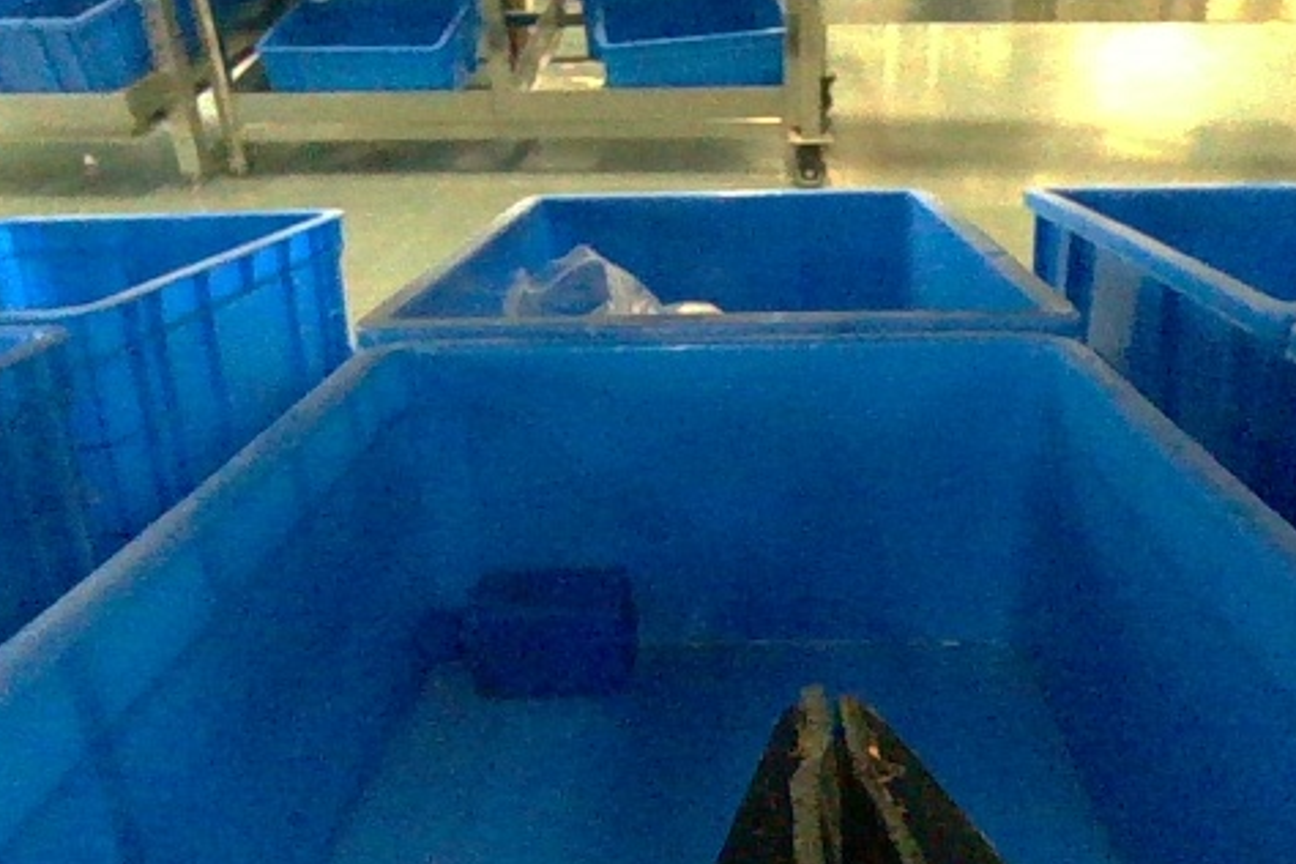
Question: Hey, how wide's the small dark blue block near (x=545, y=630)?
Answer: I'd estimate 7.6 centimetres.

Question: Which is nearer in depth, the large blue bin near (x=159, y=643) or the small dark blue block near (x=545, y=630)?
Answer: It's the large blue bin.

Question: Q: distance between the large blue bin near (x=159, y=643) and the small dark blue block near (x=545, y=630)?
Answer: About 21.6 centimetres, straight-line.

